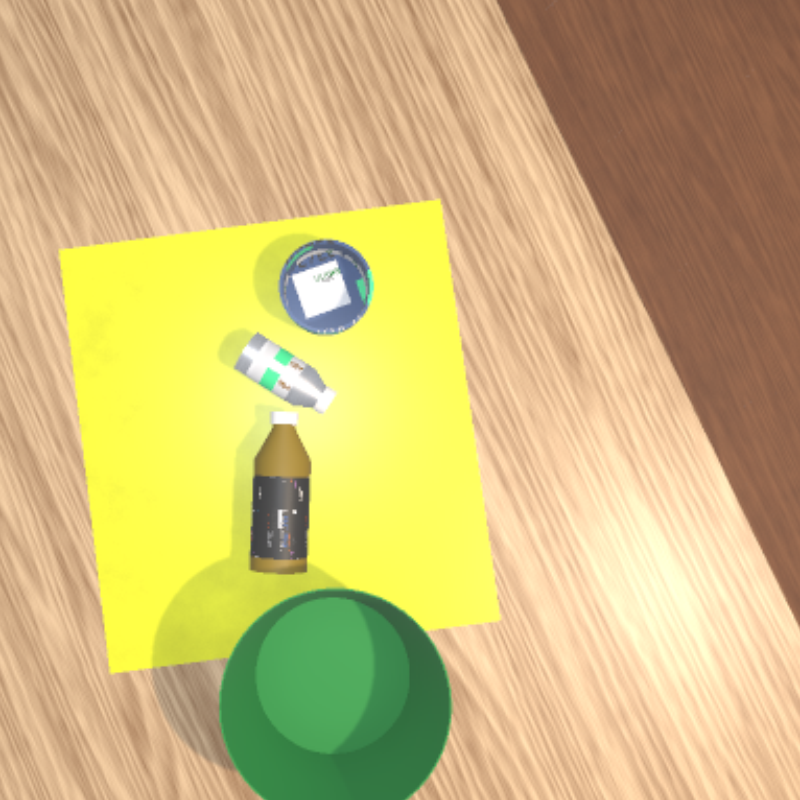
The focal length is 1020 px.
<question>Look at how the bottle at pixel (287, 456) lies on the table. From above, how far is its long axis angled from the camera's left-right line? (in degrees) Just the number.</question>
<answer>88</answer>
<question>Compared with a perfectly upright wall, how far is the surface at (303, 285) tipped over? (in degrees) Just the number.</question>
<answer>90</answer>
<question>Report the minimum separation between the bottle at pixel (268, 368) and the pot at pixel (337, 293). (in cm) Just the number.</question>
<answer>3.0</answer>
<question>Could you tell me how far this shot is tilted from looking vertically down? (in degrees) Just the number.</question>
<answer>5</answer>
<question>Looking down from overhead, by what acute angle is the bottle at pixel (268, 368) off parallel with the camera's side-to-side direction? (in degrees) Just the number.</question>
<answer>32</answer>
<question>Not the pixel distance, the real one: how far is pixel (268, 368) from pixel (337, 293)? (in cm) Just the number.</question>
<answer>12.2</answer>
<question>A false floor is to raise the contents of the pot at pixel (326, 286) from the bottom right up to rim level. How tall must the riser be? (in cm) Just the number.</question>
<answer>4.7</answer>
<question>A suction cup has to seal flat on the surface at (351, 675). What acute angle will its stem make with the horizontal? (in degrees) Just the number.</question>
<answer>90</answer>
